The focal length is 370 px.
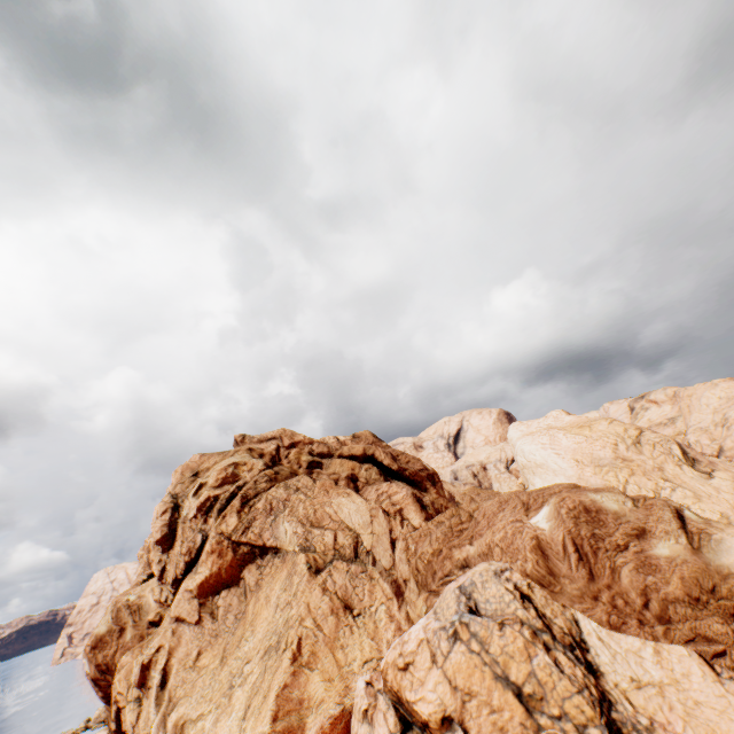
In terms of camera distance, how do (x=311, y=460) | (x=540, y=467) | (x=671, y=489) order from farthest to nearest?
(x=311, y=460) > (x=540, y=467) > (x=671, y=489)

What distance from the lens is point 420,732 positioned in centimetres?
1886

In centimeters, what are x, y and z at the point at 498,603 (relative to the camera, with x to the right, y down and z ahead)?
(744, 1341, 2078)

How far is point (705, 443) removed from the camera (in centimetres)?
5675

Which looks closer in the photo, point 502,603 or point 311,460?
point 502,603

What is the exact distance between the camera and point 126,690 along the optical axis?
26.3m

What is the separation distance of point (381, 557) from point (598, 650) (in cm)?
1513

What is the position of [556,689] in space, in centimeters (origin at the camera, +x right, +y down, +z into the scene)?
(898, 1527, 1736)

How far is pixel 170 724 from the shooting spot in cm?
2156

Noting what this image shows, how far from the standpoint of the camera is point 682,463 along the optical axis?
2864 cm

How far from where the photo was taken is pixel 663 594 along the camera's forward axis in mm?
19906

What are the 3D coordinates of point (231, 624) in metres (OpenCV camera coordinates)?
(-9.64, 18.26, 26.03)

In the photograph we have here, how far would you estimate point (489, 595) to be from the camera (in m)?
21.2

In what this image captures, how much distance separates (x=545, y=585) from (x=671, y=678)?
244 inches

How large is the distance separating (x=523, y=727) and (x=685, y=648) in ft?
31.4

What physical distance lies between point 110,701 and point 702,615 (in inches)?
2043

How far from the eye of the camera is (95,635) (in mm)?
37375

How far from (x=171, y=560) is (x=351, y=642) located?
54.6 ft

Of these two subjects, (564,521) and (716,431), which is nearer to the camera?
(564,521)

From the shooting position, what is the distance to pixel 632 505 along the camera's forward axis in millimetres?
23125

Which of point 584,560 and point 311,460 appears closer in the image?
point 584,560

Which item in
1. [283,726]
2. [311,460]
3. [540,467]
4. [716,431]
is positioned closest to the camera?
[283,726]

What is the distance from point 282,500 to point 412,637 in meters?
15.1
